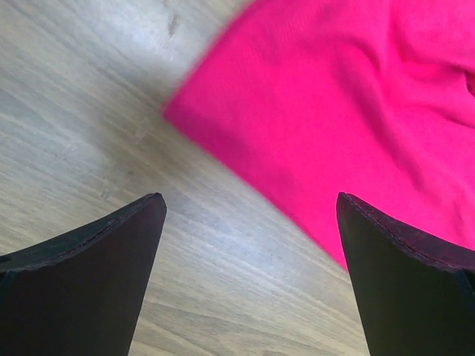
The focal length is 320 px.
the pink cloth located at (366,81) from gripper fingertips: 12 cm
